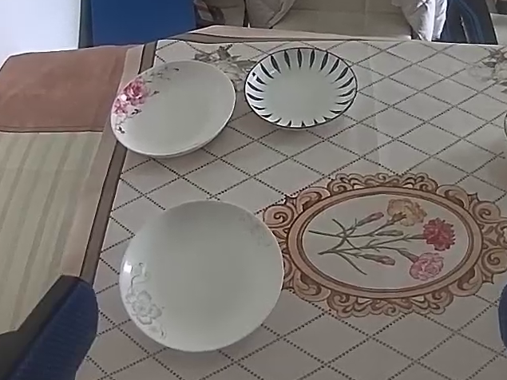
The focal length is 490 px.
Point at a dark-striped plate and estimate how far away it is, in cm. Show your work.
Location: (301, 86)
Opposite edges: (243, 87), (358, 87)
Span in the image = 358 - 243 = 115 px
True span ≈ 19.0 cm
Depth = focal length × true span / span in the image = 490 × 19.0 / 115 = 81.0 cm
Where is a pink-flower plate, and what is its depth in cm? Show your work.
Location: (174, 108)
Opposite edges: (110, 117), (236, 100)
Span in the image = √((236 - 110)² + (117 - 100)²) = 127 px
True span ≈ 21.4 cm
Depth = focal length × true span / span in the image = 490 × 21.4 / 127 = 82.6 cm
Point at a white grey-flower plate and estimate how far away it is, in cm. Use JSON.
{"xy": [202, 275], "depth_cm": 60.0}
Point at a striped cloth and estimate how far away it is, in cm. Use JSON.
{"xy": [5, 216], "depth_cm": 67.2}
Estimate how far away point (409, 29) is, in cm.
137.4
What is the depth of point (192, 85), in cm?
83.6
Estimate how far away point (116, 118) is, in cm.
76.7
